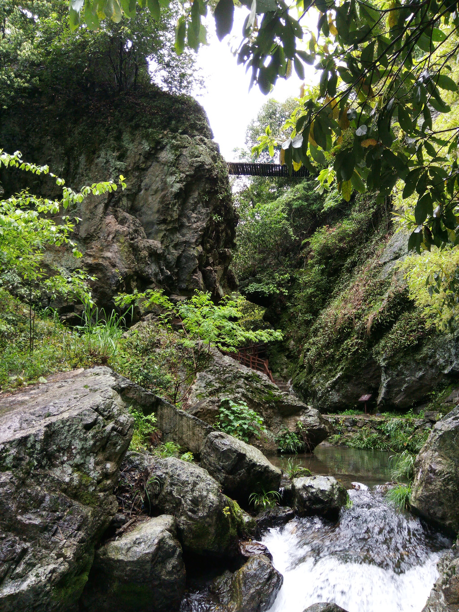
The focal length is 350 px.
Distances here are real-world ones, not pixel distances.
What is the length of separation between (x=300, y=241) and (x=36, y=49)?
13718mm

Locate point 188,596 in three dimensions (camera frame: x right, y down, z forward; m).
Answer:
(-0.34, 2.46, 3.00)

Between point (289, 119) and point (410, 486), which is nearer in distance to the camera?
point (289, 119)

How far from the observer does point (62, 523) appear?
245 centimetres

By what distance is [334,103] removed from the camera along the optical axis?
1.89 metres

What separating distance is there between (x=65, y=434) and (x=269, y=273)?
16.6 meters

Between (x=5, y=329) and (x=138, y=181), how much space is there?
7483 millimetres

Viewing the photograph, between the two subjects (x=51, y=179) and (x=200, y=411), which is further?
(x=51, y=179)

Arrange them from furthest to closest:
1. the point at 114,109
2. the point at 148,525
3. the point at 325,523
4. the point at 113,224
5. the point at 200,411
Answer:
the point at 114,109
the point at 113,224
the point at 200,411
the point at 325,523
the point at 148,525

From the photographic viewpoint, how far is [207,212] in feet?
36.1

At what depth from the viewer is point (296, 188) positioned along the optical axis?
18984 millimetres

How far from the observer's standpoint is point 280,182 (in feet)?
71.3

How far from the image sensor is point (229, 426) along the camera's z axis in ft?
18.6

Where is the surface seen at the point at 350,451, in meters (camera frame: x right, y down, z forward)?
(2.87, 3.46, 8.40)

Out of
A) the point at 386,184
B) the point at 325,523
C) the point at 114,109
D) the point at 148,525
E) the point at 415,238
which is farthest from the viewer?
the point at 114,109

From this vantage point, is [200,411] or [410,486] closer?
[410,486]

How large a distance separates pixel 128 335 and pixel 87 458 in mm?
3896

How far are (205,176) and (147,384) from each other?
750 cm

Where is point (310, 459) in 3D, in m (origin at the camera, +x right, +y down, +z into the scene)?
(1.59, 3.02, 6.95)

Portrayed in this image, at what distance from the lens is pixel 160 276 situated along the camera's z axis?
32.5ft

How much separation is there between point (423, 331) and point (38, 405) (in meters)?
9.68

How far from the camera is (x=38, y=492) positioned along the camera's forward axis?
2463mm

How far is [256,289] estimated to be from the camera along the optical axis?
1814cm
